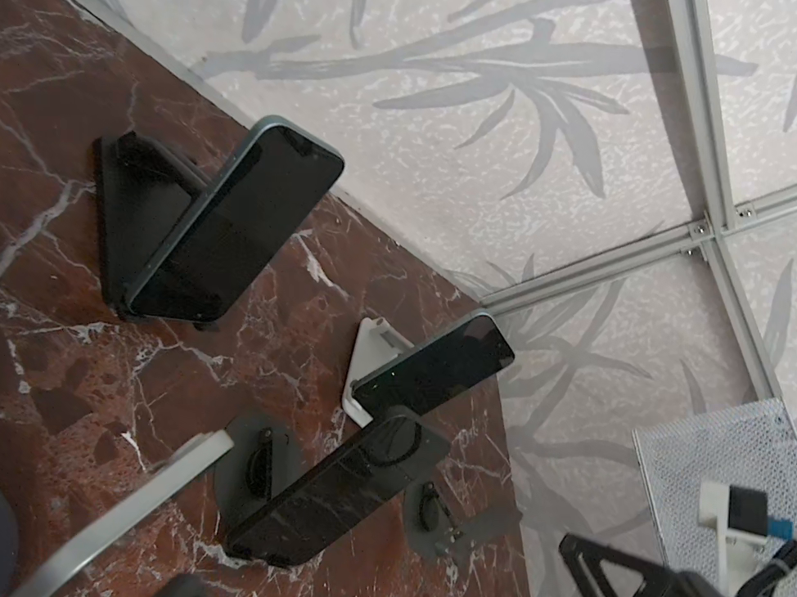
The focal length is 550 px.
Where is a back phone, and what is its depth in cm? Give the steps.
Location: (470, 352)
Opposite edges: (367, 412), (501, 333)
Apparent size = √((501 - 367)² + (412 - 333)²) = 156 px
True size ≈ 14.4 cm
Depth = focal length × true size / apparent size = 550 × 14.4 / 156 = 50.8 cm
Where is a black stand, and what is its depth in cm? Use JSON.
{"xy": [148, 181], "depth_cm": 38.8}
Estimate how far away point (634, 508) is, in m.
0.784
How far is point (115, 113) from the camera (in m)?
0.390
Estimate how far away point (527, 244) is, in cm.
85.0
